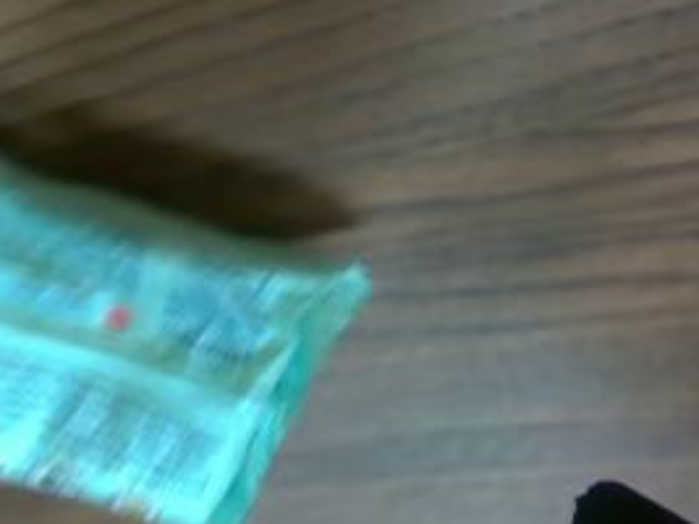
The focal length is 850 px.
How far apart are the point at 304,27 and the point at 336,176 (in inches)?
1.32

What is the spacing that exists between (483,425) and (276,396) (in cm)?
5.9

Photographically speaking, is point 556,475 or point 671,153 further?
point 556,475

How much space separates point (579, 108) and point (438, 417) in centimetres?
8.1

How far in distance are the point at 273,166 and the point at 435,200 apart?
0.036m

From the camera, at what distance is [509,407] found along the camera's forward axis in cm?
21.6

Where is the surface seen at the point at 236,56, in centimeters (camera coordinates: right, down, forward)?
(-2.4, -4.4, 17.7)

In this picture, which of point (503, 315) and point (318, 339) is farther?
point (503, 315)

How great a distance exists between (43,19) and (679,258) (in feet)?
0.485

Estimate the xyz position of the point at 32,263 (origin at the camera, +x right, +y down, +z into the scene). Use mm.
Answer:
(-66, 0, 169)

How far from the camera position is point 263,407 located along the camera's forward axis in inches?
7.25

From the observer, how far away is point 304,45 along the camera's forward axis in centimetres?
17.7

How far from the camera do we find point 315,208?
0.193 m

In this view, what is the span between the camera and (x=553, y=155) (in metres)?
0.189

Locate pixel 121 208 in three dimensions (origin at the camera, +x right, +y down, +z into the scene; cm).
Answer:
(-4.8, -1.1, 17.5)

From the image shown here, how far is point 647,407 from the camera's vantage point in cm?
21.7

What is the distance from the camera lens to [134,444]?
186 mm

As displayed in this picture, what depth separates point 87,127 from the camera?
183 mm

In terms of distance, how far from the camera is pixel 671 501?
9.02 inches
